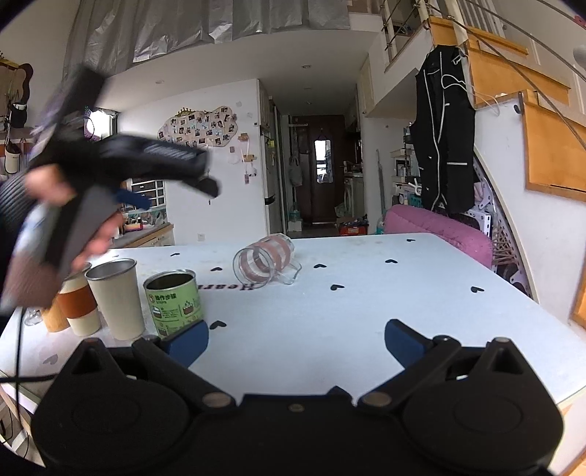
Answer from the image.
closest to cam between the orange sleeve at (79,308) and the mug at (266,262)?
The orange sleeve, by the look of it.
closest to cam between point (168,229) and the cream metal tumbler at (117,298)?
The cream metal tumbler at (117,298), by the look of it.
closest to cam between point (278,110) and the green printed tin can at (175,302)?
The green printed tin can at (175,302), by the look of it.
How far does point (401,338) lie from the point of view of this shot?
It's about 10.3 centimeters away.
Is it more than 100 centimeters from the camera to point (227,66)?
yes
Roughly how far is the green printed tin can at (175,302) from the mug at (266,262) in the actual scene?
It comes to 20.0 centimeters.
